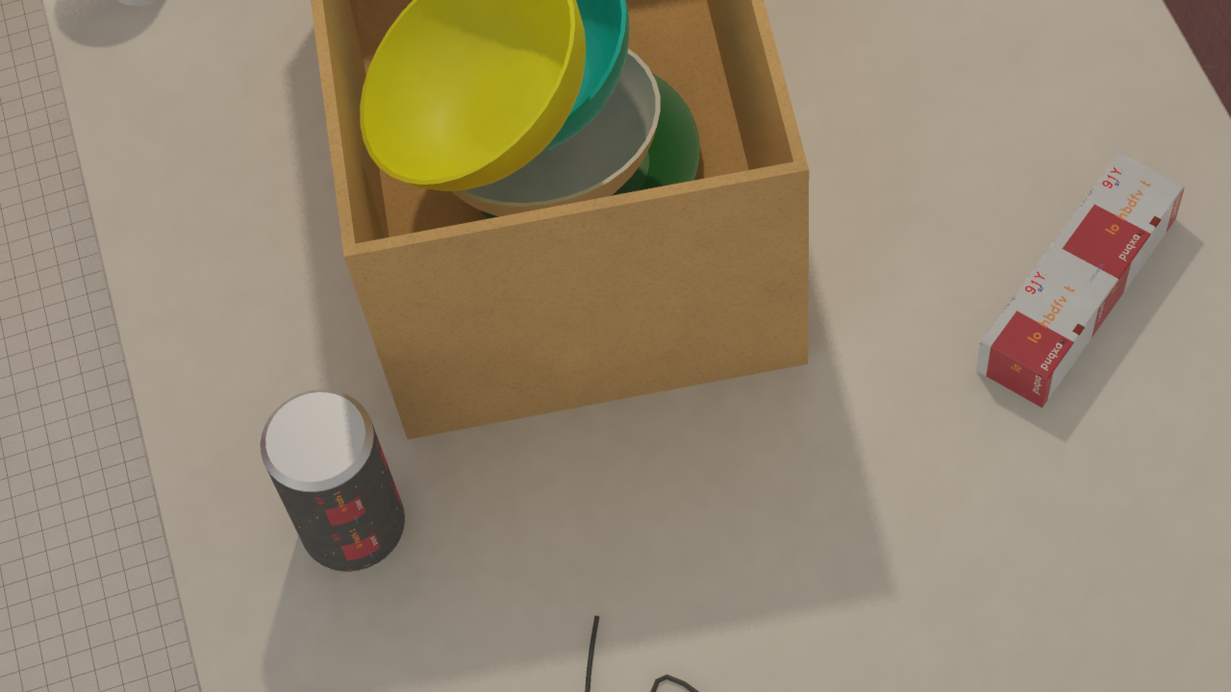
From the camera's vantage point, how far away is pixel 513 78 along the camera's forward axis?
1.33 metres

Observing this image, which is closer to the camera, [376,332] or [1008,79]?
[376,332]

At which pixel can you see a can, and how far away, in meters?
(334,480), 1.226 meters

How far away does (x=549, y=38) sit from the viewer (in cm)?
131.5

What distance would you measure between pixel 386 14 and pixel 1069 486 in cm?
59.0

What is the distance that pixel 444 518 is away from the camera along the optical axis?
1.34 meters

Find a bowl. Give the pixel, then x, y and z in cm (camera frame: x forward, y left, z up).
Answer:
(470, 88), at (134.1, 9.0, 16.0)

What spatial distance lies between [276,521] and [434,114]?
273mm

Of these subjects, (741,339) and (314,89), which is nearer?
(741,339)

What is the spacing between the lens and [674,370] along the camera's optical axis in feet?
4.45

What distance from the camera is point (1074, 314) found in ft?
4.38

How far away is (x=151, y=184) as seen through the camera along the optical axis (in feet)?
4.88

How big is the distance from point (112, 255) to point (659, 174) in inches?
14.73

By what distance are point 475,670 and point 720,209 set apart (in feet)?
1.04

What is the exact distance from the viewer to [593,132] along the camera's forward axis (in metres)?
1.42

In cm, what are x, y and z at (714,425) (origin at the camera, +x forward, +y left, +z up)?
(136.1, -6.2, -5.0)

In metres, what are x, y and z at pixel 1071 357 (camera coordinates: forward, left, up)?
(1.345, -0.285, -0.007)

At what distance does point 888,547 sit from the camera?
1311 millimetres
